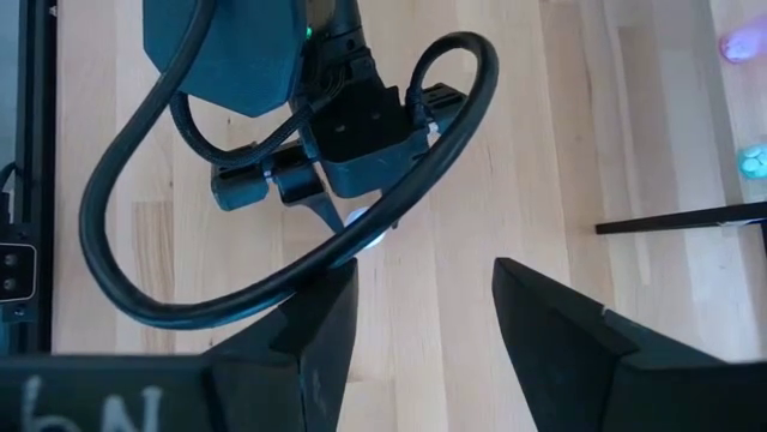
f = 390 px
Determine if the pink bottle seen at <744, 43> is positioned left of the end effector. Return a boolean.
False
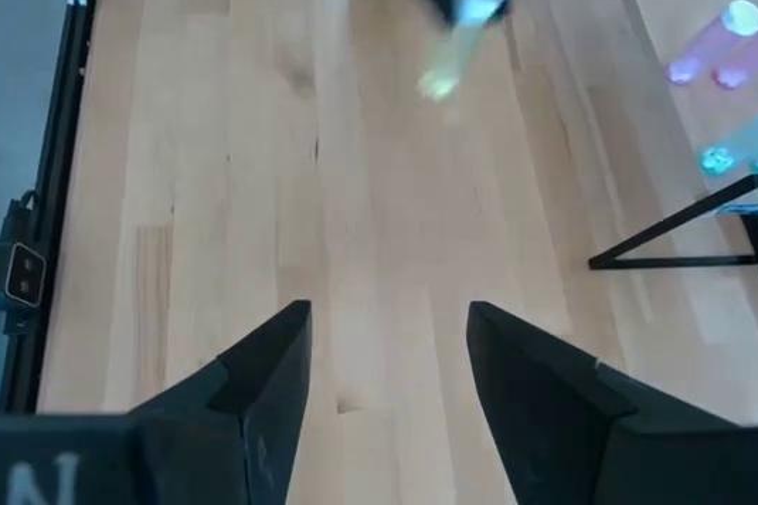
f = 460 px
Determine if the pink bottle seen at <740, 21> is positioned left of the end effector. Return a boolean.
False
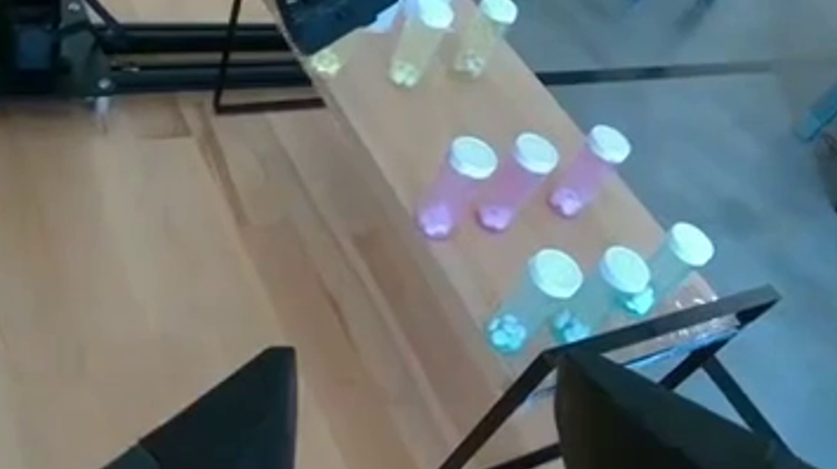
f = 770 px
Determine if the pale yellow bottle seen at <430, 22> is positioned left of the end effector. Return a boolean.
False
